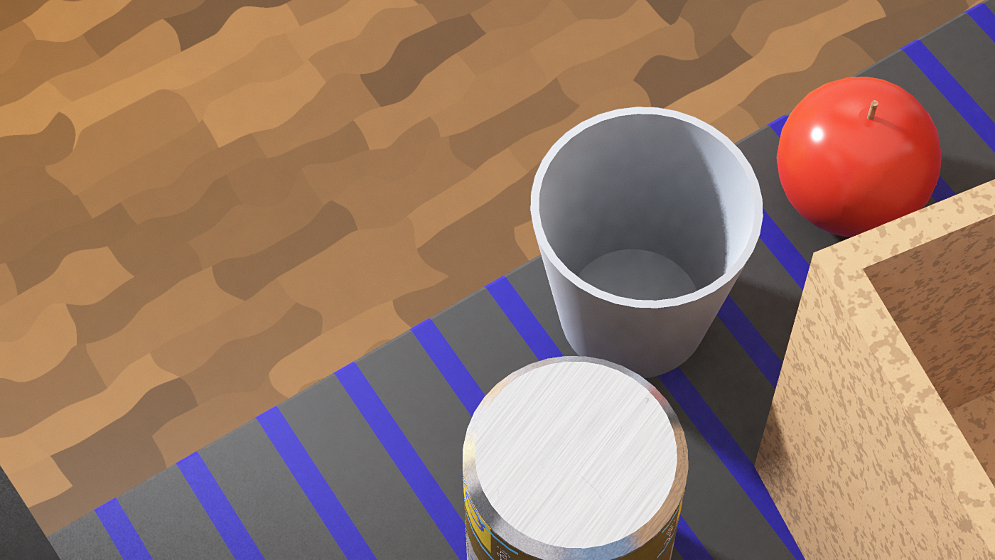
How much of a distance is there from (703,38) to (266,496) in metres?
1.235

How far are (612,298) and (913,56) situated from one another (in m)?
0.227

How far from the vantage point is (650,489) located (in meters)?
0.655

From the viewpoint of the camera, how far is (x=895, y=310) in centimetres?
66.8

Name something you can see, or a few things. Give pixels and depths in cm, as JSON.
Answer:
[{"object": "can", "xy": [573, 466], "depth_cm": 65.9}]

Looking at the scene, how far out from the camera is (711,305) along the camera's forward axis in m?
0.735

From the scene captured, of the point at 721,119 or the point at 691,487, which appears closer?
the point at 691,487

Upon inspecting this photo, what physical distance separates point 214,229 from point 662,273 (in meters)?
1.075

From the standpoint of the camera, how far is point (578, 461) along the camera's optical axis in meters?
0.660

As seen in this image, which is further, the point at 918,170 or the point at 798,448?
the point at 918,170

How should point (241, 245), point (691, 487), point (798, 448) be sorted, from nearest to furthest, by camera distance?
point (798, 448) → point (691, 487) → point (241, 245)

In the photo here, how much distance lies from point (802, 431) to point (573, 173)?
0.134m

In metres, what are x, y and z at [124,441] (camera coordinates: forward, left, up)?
(1.740, 0.320, -0.139)

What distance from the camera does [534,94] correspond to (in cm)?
190.4

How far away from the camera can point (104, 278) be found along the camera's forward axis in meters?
1.814

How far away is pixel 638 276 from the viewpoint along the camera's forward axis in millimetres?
812

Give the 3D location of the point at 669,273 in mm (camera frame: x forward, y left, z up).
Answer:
(812, -69, 2)

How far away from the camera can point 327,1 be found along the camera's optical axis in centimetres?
195.5
